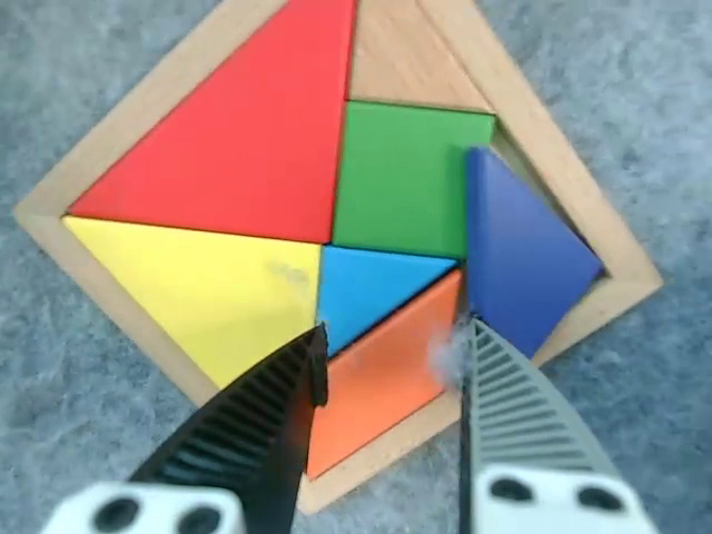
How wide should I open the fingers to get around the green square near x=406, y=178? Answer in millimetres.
30 millimetres
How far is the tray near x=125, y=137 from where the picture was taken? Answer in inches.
5.0 inches
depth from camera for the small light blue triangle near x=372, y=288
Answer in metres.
0.130 metres
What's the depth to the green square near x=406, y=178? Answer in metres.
0.122 metres
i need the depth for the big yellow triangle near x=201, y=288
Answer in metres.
0.134 metres
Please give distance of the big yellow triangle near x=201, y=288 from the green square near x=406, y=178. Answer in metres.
0.061 metres
